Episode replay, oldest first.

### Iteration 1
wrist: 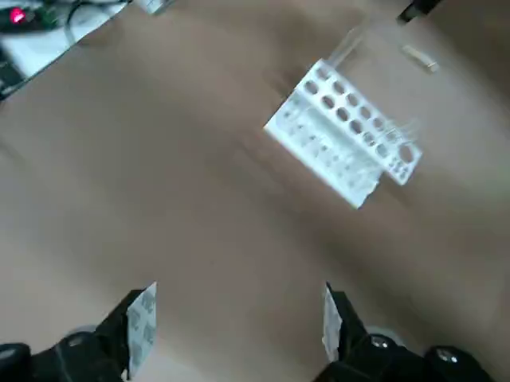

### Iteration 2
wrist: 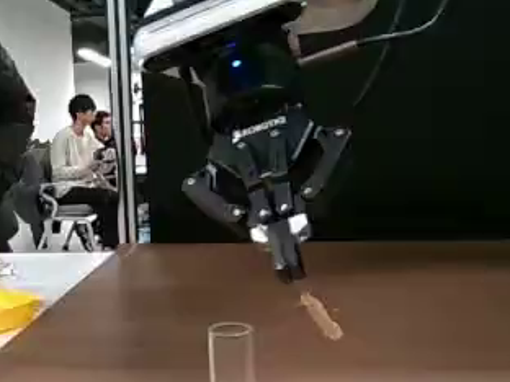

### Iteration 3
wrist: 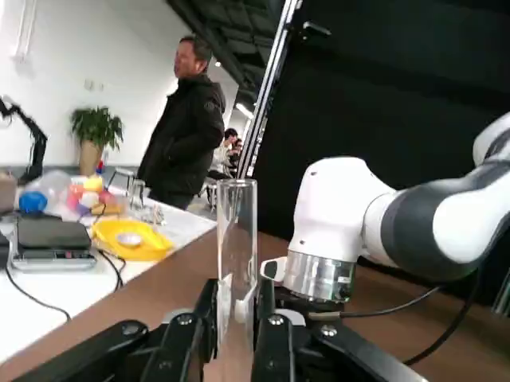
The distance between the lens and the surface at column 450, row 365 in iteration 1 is 8 centimeters.
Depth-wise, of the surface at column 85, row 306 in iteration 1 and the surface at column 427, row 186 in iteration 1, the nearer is the surface at column 85, row 306 in iteration 1.
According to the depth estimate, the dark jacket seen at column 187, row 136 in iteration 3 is 150 centimeters from the camera.
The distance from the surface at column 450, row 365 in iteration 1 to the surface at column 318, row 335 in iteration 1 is 44 centimeters.
